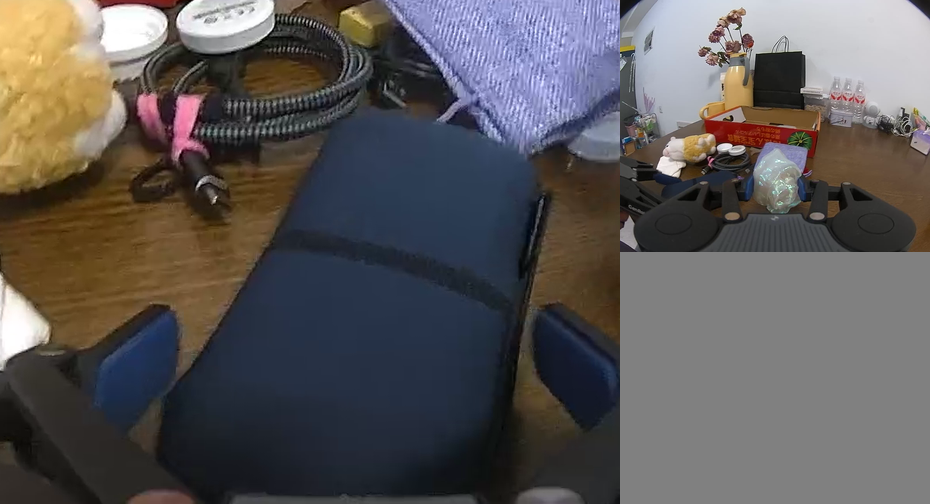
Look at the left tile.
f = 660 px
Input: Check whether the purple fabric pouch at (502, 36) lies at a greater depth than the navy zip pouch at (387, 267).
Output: yes
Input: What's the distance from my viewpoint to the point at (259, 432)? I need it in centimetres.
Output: approximately 13 cm
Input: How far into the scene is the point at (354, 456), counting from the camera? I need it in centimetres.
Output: approximately 12 cm
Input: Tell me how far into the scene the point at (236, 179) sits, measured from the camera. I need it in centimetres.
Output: approximately 22 cm
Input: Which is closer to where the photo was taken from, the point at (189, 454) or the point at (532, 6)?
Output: the point at (189, 454)
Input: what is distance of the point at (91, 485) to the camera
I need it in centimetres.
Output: approximately 7 cm
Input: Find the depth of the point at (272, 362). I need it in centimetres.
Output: approximately 14 cm
